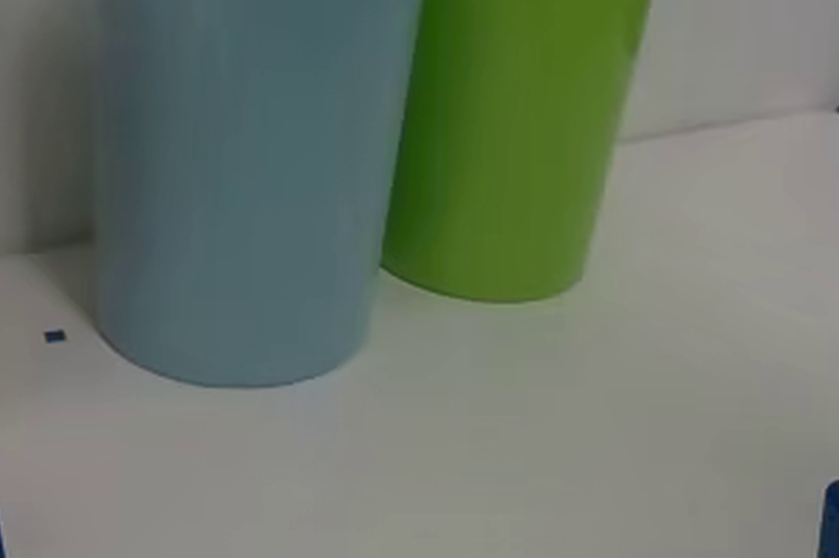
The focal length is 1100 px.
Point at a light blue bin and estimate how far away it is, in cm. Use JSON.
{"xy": [252, 87], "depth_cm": 47.9}
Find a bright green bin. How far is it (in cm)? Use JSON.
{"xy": [530, 32], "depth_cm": 58.9}
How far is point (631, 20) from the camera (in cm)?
61.4
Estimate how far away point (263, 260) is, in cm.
52.0
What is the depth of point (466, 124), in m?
0.617
